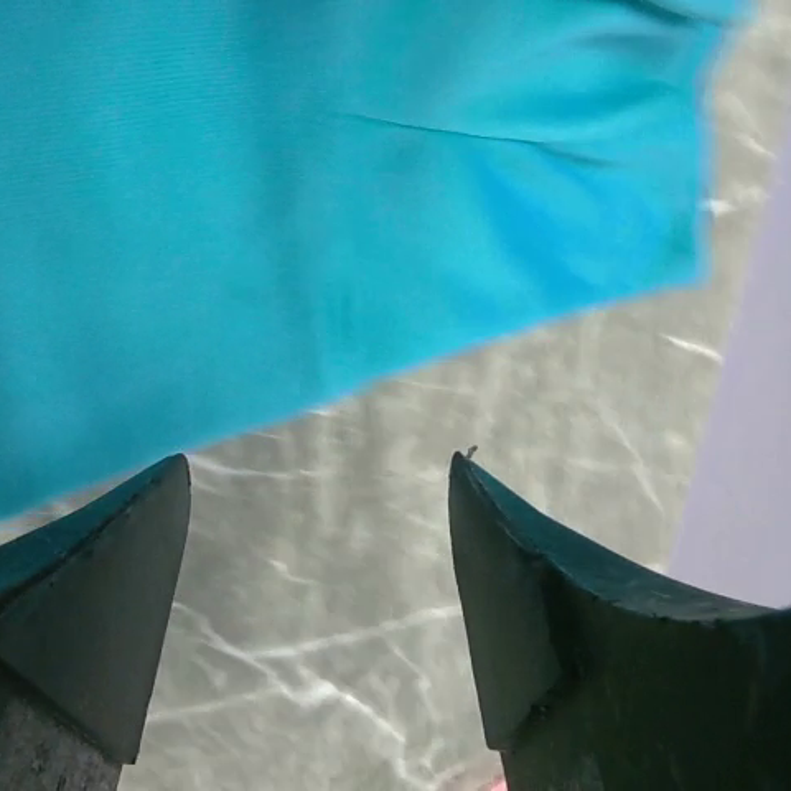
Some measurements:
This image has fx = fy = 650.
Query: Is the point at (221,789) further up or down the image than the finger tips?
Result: Down.
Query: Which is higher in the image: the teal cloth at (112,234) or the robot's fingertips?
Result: The teal cloth at (112,234).
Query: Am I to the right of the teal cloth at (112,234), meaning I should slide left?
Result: Yes.
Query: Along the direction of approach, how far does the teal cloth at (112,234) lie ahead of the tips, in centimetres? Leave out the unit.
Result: 5.2
